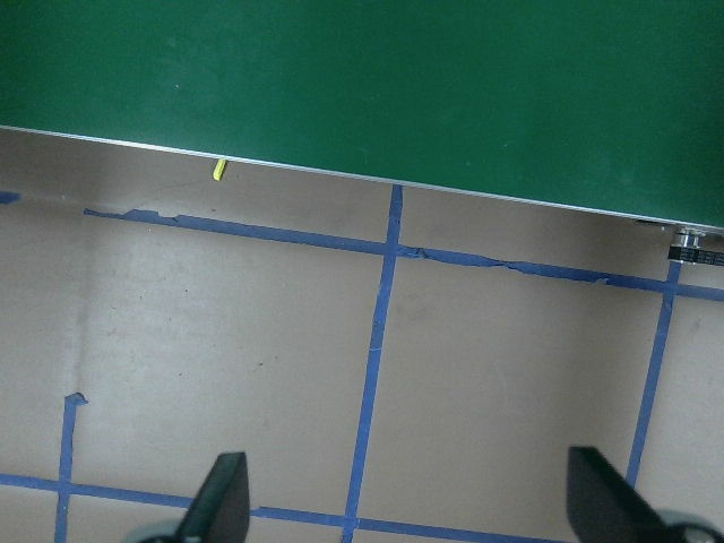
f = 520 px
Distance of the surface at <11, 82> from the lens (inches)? About 13.6 in.
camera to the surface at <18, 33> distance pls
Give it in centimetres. 34.5 cm from the camera.
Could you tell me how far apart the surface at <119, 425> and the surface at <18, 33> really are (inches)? About 12.2 in apart.
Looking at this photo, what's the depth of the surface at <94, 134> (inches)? It's roughly 13.7 in from the lens.
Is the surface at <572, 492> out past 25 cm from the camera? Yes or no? No.
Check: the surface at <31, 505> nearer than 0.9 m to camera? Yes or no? Yes.
